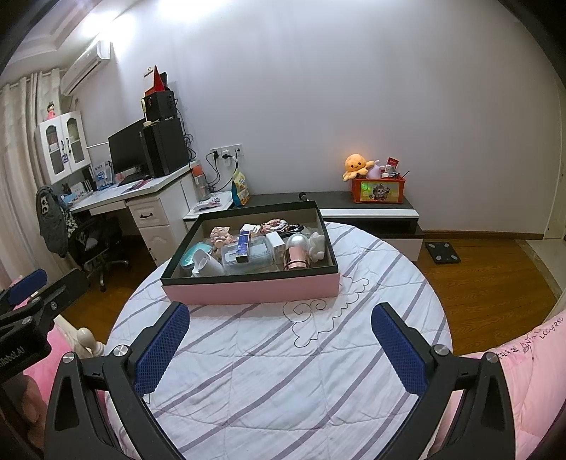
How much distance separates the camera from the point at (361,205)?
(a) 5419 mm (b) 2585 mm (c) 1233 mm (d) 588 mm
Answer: (c)
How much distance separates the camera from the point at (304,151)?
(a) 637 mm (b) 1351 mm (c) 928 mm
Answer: (b)
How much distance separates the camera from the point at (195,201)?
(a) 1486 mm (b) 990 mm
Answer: (a)
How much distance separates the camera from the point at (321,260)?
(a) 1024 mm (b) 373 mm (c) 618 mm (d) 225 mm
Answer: (b)
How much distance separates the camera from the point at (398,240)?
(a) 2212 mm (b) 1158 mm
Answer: (b)
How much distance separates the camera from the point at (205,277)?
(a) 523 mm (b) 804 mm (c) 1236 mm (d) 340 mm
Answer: (d)
